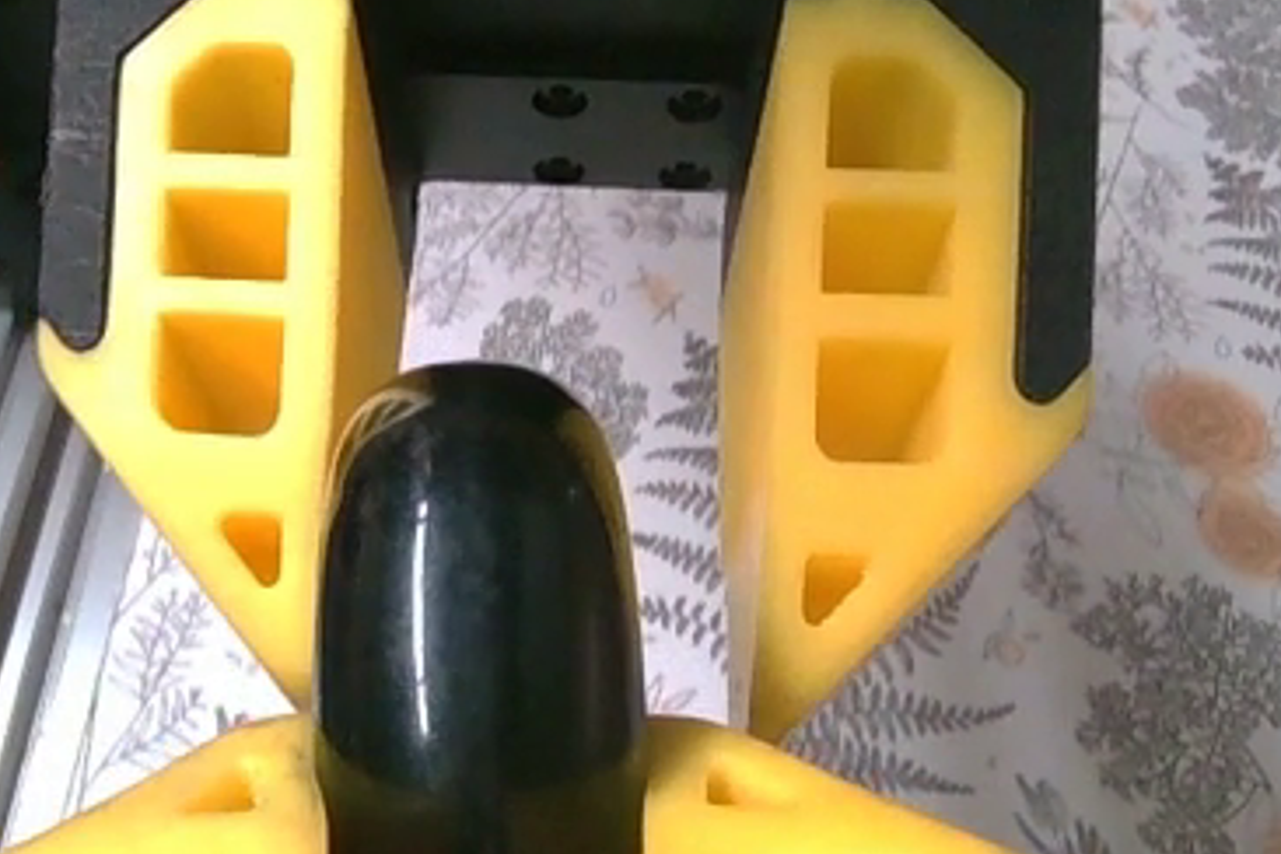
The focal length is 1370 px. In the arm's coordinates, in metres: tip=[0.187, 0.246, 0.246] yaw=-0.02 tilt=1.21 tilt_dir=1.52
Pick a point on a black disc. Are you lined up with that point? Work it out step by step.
Black disc: pixel (470, 736)
Spot straight below the gripper: (479, 799)
Offset right in the picture ≈ -0.002 m
Offset up in the picture ≈ -0.005 m (measured parallel to the ground, though from here the point appears above the landing spot)
Picture right, in the arm's axes = (cos(yaw), sin(yaw)) = (cos(-0.02), sin(-0.02)) = (1.000, -0.020)
Picture up, in the arm's axes = (-sin(yaw), cos(yaw)) = (0.020, 1.000)
Move = offset right × picture right + offset up × picture up = -0.002 × (1.000, -0.020) + (-0.005) × (0.020, 1.000) = (-0.002, -0.005) m
Target = tip + move = (0.187, 0.246) + (-0.002, -0.005) = (0.185, 0.241) m
Distance to move = √((-0.002)² + (-0.005)²) = 0.005 m
Lined up (within 0.02 m)? 0.005 < 0.02, so yes
